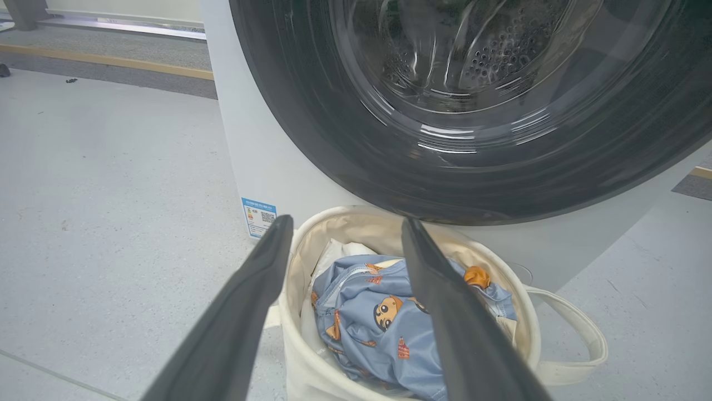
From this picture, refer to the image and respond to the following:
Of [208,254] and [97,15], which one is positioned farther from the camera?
[97,15]

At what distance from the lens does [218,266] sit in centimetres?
52.0

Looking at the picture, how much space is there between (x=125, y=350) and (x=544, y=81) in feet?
2.224

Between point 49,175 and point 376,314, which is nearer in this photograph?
point 376,314

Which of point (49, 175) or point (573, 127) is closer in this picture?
point (573, 127)

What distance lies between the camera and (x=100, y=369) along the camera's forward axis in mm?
381

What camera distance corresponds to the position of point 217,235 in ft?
1.875

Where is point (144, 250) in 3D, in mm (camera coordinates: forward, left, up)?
(526, 410, -113)

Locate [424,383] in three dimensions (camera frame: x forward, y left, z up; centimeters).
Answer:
(25.0, -6.6, -17.8)

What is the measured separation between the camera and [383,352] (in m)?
0.276

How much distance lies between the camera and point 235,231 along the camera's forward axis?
0.585m

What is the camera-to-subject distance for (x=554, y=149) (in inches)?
10.78

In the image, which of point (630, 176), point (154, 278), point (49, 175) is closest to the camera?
point (630, 176)

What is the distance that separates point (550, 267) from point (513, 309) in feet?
0.565

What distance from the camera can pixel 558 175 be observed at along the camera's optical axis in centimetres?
27.6

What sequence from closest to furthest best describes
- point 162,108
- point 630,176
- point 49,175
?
point 630,176 → point 49,175 → point 162,108

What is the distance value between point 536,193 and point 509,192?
27 millimetres

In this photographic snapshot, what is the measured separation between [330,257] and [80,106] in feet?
3.439

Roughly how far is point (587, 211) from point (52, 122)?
1323mm

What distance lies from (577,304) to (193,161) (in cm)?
96.3

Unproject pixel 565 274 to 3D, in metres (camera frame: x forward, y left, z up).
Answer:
(0.421, -0.337, -0.128)

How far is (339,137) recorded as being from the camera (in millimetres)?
315

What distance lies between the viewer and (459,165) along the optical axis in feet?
1.022
